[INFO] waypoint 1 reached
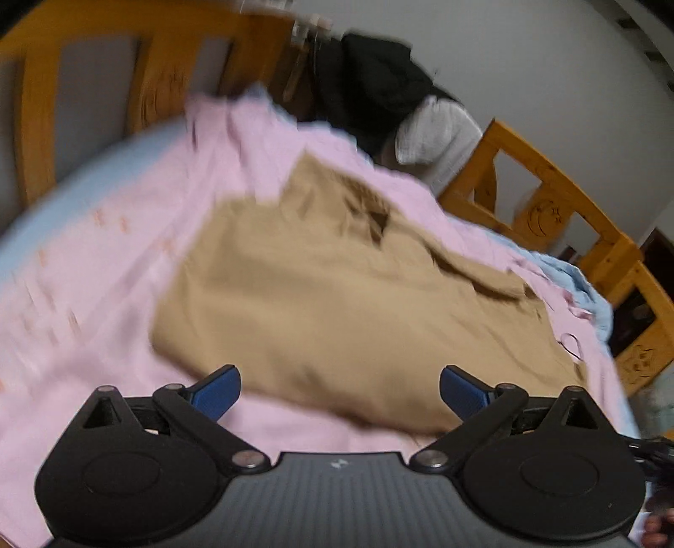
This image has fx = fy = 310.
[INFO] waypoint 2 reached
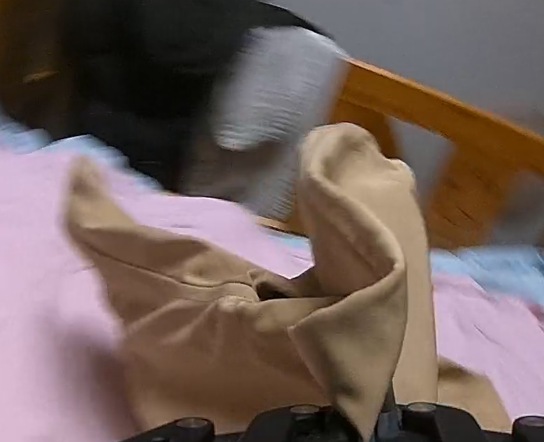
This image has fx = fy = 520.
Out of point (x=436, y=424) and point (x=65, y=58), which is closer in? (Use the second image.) Point (x=436, y=424).
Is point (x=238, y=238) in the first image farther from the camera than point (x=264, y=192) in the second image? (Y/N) N.
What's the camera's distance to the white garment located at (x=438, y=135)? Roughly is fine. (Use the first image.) 92 centimetres.
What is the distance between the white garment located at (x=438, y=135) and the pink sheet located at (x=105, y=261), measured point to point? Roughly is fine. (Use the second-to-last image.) 101 centimetres.
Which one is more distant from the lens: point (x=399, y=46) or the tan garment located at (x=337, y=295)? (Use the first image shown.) Point (x=399, y=46).
